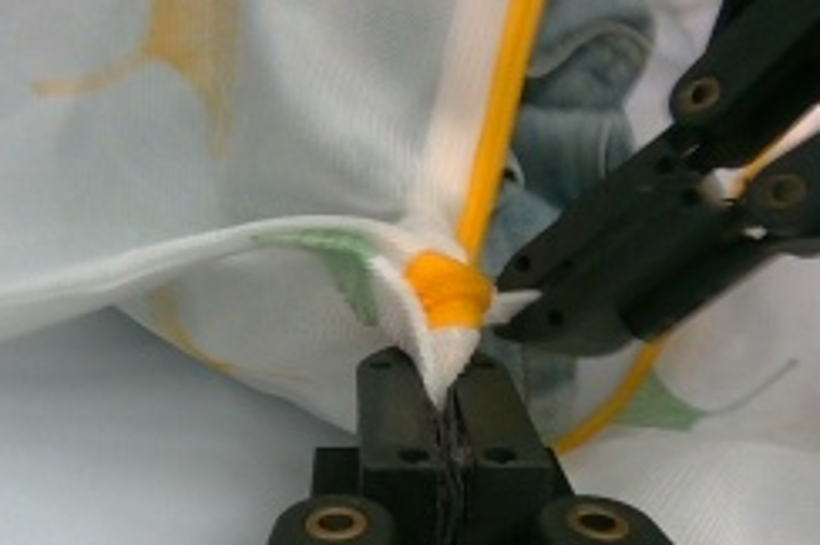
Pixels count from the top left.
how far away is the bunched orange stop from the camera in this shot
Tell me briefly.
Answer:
Looks like 105 millimetres.
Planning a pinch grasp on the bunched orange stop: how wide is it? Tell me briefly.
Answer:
About 12 millimetres across.
